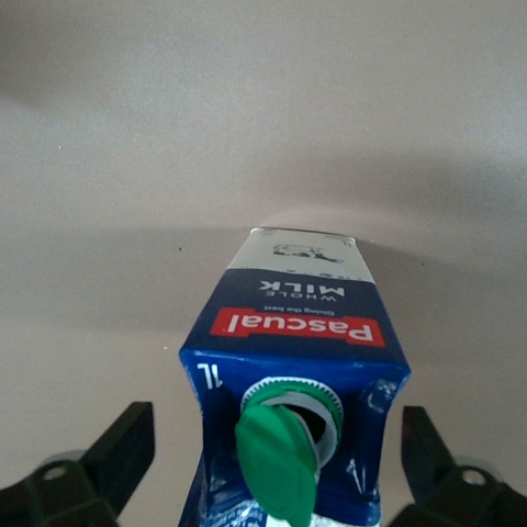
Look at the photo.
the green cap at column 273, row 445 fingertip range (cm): 5.4
